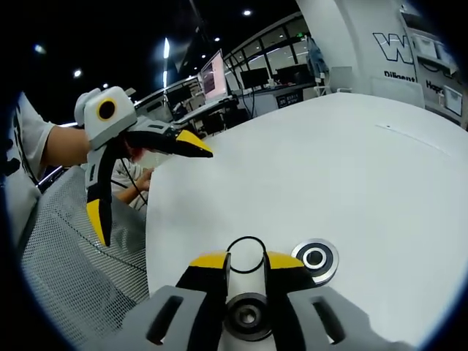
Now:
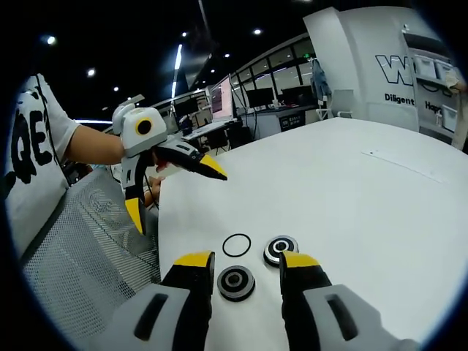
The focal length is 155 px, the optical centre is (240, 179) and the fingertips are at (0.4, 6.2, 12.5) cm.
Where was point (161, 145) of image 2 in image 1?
[131, 129]
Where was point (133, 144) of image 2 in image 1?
[97, 133]
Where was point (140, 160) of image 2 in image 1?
[106, 151]
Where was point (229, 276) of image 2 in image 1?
[242, 310]
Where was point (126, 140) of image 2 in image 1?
[88, 130]
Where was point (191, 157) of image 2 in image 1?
[166, 135]
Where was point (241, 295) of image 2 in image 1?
[256, 338]
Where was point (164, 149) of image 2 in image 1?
[135, 133]
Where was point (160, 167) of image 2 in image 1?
[136, 156]
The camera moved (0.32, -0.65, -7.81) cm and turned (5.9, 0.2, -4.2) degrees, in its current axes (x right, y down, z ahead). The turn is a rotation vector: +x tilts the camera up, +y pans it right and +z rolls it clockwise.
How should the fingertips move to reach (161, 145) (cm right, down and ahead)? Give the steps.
Match in image 1: (131, 129)
Lens distortion: too large to triangulate
Estimated depth ≈ 22.8 cm
Right of the camera ≈ -13.1 cm
Down from the camera ≈ -5.6 cm
Offset = (right, down, depth) - fingertips = (-13.1, -5.6, 22.8) - (0.4, 6.2, 12.5) = (-13.5, -11.8, 10.3) cm
Between the fingers? no
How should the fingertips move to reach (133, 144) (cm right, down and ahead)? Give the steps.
Match in image 1: (97, 133)
Lens distortion: too large to triangulate
Estimated depth ≈ 18.6 cm
Right of the camera ≈ -15.9 cm
Down from the camera ≈ -5.2 cm
Offset = (right, down, depth) - fingertips = (-15.9, -5.2, 18.6) - (0.4, 6.2, 12.5) = (-16.3, -11.4, 6.1) cm
Between the fingers? no
